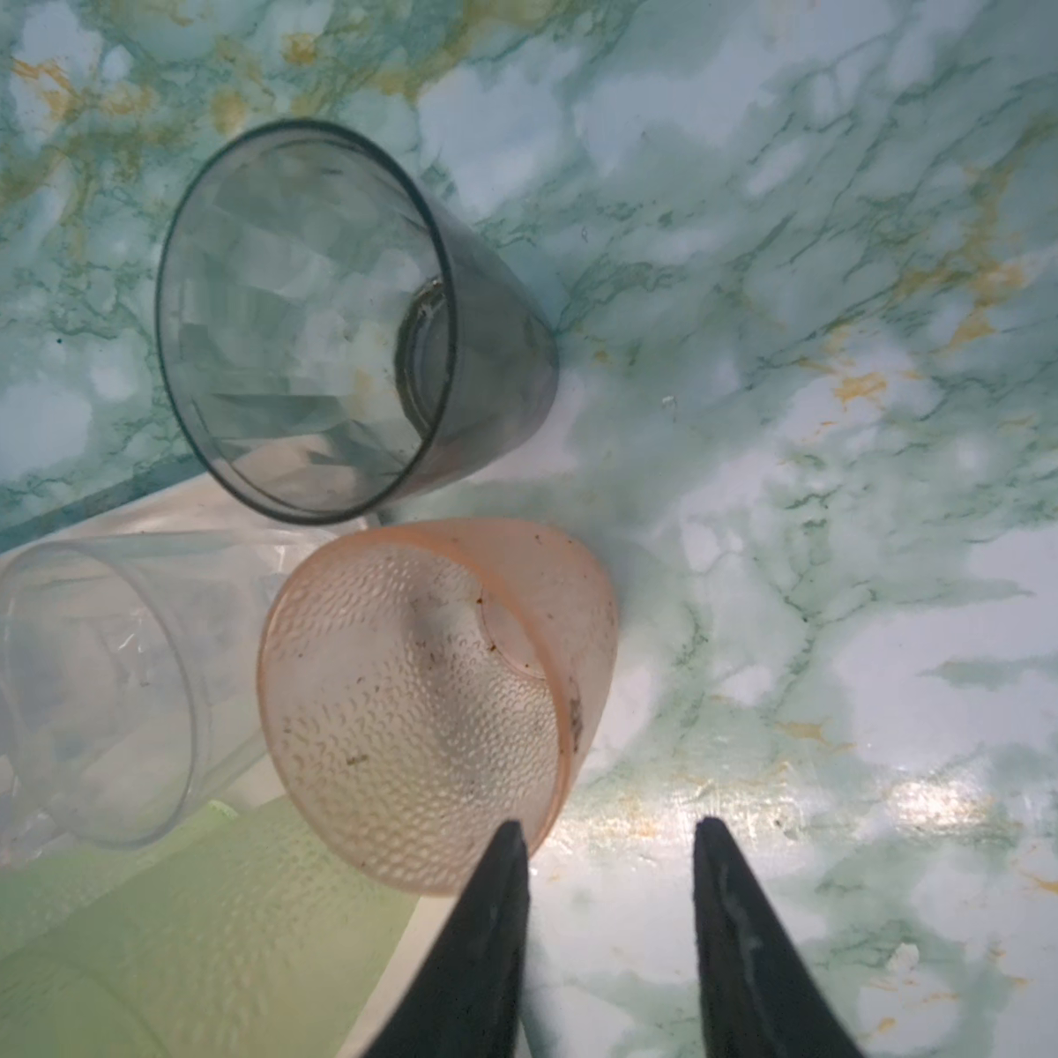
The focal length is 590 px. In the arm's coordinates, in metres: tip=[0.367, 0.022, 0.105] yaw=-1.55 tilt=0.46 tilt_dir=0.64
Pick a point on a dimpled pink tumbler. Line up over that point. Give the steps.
Dimpled pink tumbler: at (420, 696)
Going straight down, the gripper lands at: (681, 653)
Offset right in the image ~ -0.069 m
Offset up in the image ~ -0.006 m
Image right, in the arm's axes = (cos(yaw), sin(yaw)) = (cos(-1.55), sin(-1.55)) = (0.021, -1.000)
Image up, in the arm's axes = (-sin(yaw), cos(yaw)) = (1.000, 0.021)
Move = offset right * image right + offset up * image up = -0.069 * (0.021, -1.000) + (-0.006) * (1.000, 0.021) = (-0.007, 0.069) m
New position = tip + move = (0.367, 0.022) + (-0.007, 0.069) = (0.360, 0.091) m
Distance to move = sqrt((-0.007)**2 + 0.069**2) = 0.069 m
Lined up before the move (within 0.02 m)? 0.069 >= 0.02, so no
